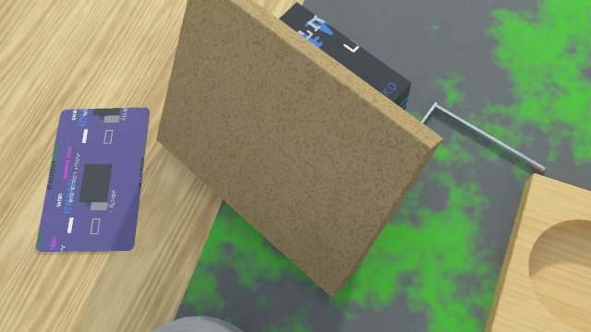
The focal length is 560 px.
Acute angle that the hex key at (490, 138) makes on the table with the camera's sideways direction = 37°
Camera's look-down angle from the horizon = 68°
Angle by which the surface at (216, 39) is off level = 56°
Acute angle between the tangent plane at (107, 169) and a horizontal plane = 0°
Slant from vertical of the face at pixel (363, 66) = 90°
